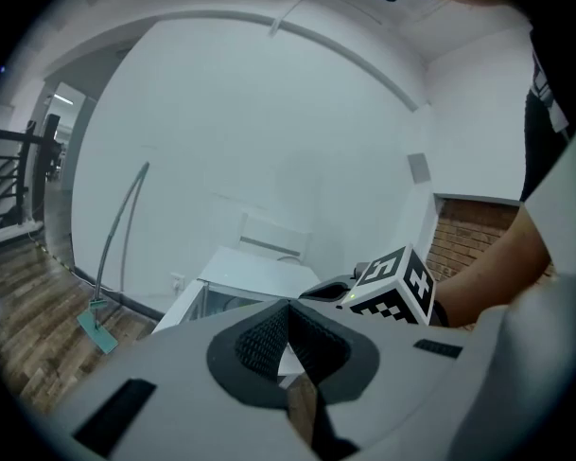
Question: Pick the farther one: the point at (322, 283) or the point at (161, 289). Format: JSON
Answer: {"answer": "point at (161, 289)"}

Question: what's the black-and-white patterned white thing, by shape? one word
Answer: cube

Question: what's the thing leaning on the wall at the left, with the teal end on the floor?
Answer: looks like a mop

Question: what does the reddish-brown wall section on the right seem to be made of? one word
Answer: brick

Question: At what distance from the camera does the point at (252, 271) appear in m? Format: JSON
Answer: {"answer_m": 0.482}

